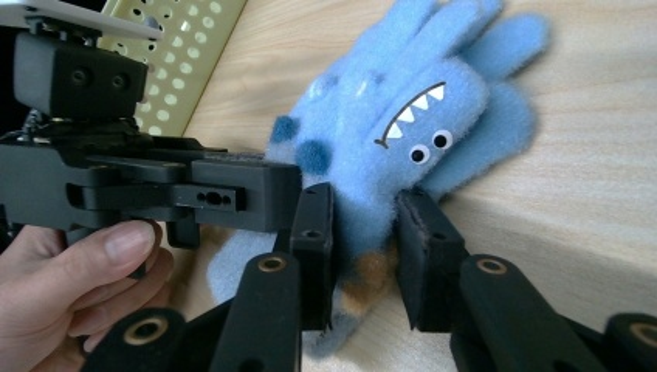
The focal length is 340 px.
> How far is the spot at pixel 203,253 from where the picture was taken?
Roughly 200 mm from the viewpoint.
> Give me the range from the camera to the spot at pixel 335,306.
That's 106 mm.
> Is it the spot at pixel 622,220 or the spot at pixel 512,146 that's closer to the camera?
It looks like the spot at pixel 622,220 is nearer.
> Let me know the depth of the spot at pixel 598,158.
The camera is 82 mm from the spot at pixel 598,158.
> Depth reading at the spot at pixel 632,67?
Roughly 84 mm from the viewpoint.
